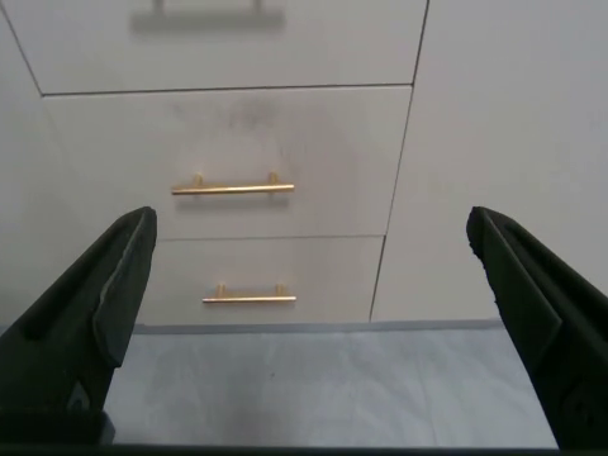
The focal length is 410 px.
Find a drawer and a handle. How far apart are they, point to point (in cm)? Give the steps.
Drawer: at (143, 44), depth ~ 39.2 cm
Handle: at (274, 188), depth ~ 50.5 cm
Difference in the image plane ~ 17.5 cm
Depth difference = 50.5 - 39.2 = 11.3 cm
Total distance = sqrt(difference in the image plane**2 + depth difference**2) = sqrt(17.5**2 + 11.3**2) = 20.8 cm
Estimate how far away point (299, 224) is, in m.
0.56
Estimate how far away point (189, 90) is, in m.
0.43
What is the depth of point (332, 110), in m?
0.44
